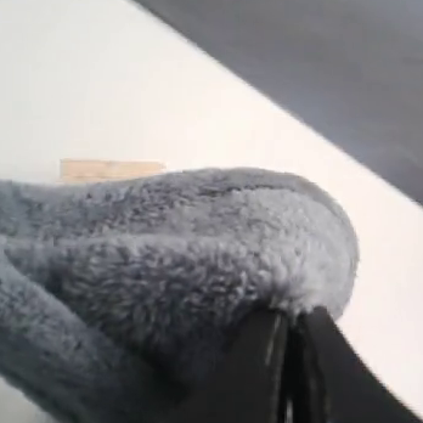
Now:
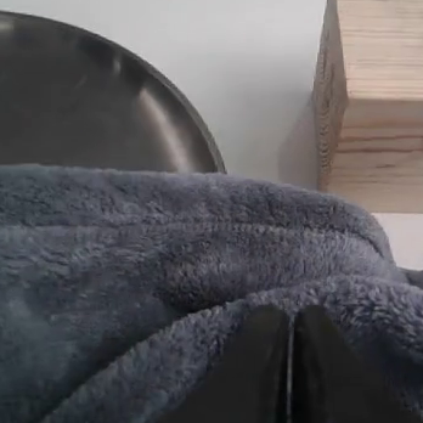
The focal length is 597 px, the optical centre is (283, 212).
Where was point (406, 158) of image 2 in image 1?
hidden
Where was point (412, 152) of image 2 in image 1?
hidden
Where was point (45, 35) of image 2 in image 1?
out of view
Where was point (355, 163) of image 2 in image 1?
hidden
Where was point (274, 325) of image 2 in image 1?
on the gripper
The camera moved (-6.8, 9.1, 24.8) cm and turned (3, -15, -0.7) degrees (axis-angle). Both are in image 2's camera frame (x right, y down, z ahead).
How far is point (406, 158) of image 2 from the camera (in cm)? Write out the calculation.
Match in image 1: hidden, so can't triangulate
Depth ~ 24.7 cm
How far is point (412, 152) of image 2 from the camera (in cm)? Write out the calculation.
Match in image 1: hidden, so can't triangulate
Depth ~ 24.4 cm
